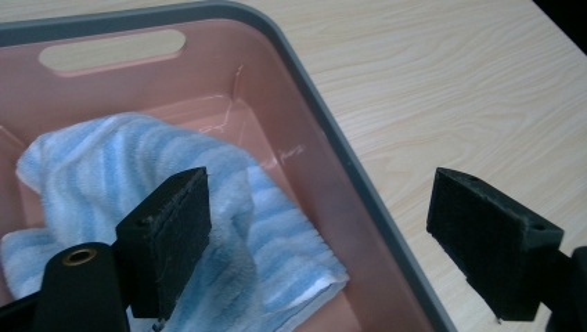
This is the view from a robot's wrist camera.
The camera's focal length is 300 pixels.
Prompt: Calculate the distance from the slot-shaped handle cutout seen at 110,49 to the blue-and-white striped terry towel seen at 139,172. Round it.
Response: That's roughly 7 inches.

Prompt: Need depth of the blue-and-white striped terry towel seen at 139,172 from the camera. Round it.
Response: Somewhere near 7 inches.

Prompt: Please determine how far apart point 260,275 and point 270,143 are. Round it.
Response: Approximately 5 inches.

